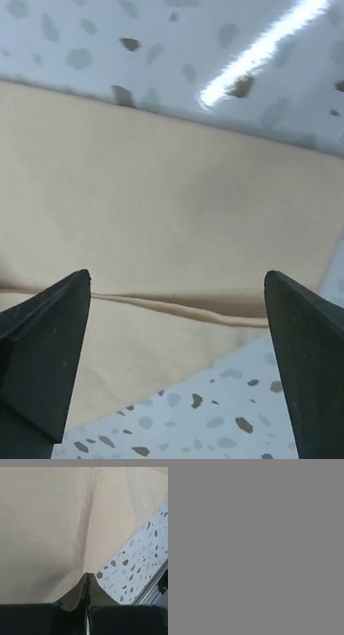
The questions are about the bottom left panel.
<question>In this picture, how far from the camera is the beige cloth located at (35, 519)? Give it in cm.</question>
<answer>around 16.2 cm</answer>
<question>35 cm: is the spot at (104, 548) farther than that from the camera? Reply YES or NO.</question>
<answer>NO</answer>
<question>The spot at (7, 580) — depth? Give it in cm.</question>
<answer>around 16.2 cm</answer>
